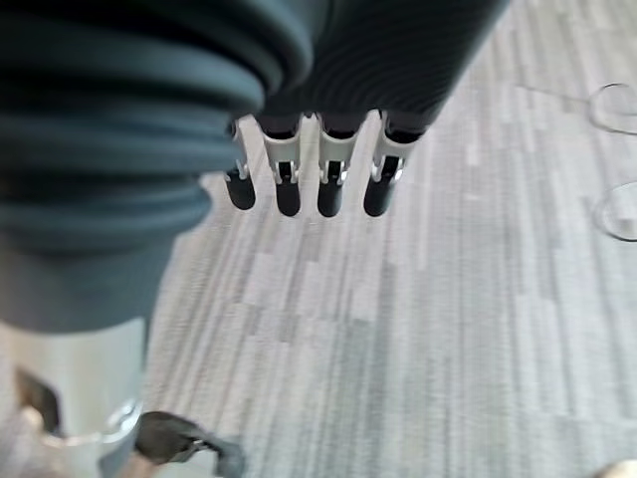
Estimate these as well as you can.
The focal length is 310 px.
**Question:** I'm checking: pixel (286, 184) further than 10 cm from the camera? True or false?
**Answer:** True

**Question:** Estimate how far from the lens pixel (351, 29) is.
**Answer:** 7.1 cm

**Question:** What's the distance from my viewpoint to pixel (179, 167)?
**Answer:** 6.0 cm

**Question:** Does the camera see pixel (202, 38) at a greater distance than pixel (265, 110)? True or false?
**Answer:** False

